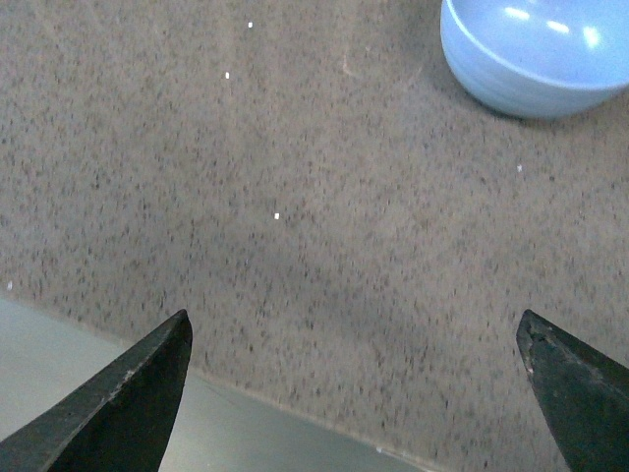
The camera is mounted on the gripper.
How far forward, along the gripper's axis, is the blue bowl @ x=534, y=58 from the tips of the jaws? No need to be exact. Spell it out.
Answer:
Two hundred forty-nine millimetres.
I need to point straight at the blue bowl. How much left/right, how much up/down? No need to be exact. Spell it out.
Answer:
Right one hundred fifty-nine millimetres, up forty-two millimetres.
